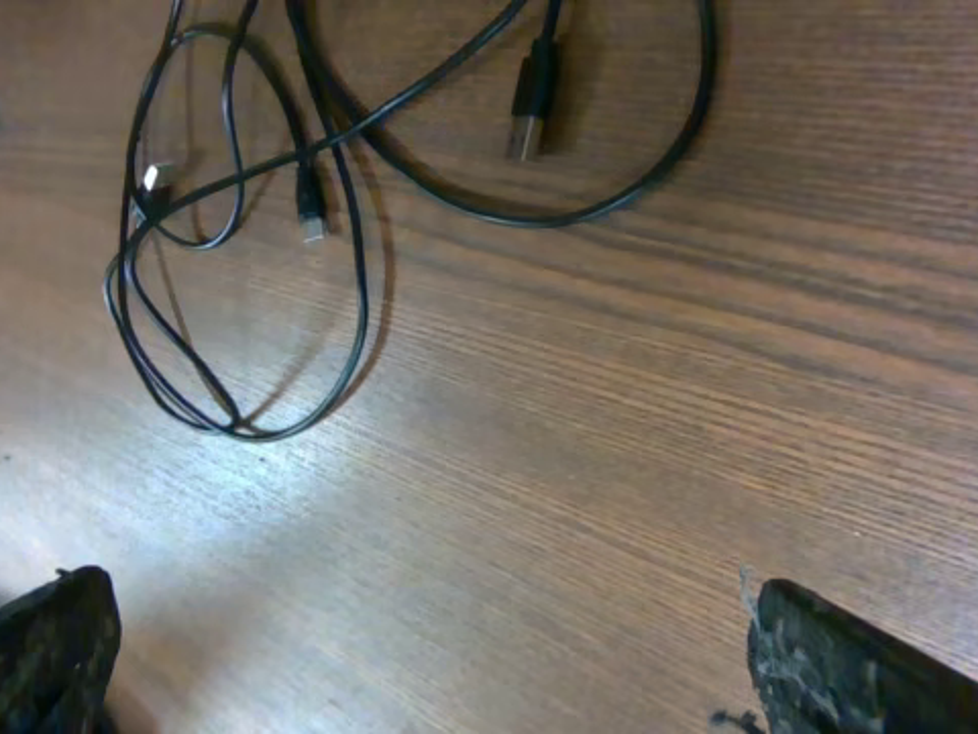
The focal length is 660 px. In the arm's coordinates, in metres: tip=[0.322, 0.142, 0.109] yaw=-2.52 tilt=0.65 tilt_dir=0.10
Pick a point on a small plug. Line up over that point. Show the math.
Small plug: at (538, 72)
Going straight down, the gripper lands at: (665, 443)
Gap right in the image: about -0.039 m
Gap up in the image: about 0.108 m
Image right, in the arm's axes = (cos(yaw), sin(yaw)) = (cos(-2.52), sin(-2.52)) = (-0.813, -0.582)
Image up, in the arm's axes = (-sin(yaw), cos(yaw)) = (0.582, -0.813)
Move = gap right * image right + gap up * image up = -0.039 * (-0.813, -0.582) + 0.108 * (0.582, -0.813) = (0.095, -0.065) m
New position = tip + move = (0.322, 0.142) + (0.095, -0.065) = (0.417, 0.077) m
Distance to move = sqrt(0.095^2 + (-0.065)^2) = 0.115 m
Already lined up (within 0.02 m)? 0.115 >= 0.02, so no
